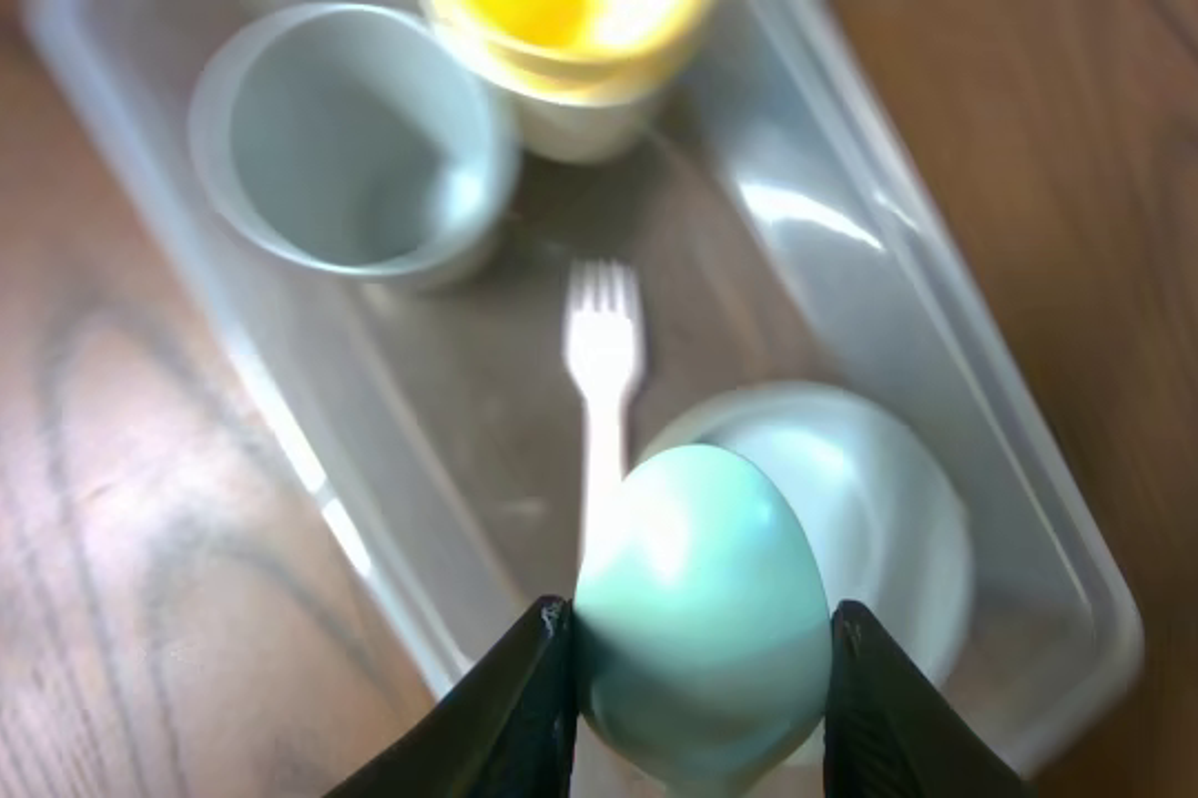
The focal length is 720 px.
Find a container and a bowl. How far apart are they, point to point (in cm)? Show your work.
Container: at (762, 209), depth ~ 30.8 cm
Bowl: at (353, 147), depth ~ 23.7 cm
Gap in the image plane ~ 14.2 cm
Depth gap = 30.8 - 23.7 = 7.1 cm
Total distance = sqrt(gap in the image plane**2 + depth gap**2) = sqrt(14.2**2 + 7.1**2) = 15.9 cm
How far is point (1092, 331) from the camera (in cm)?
33.3
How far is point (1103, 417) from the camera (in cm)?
33.2
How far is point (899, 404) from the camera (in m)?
0.315
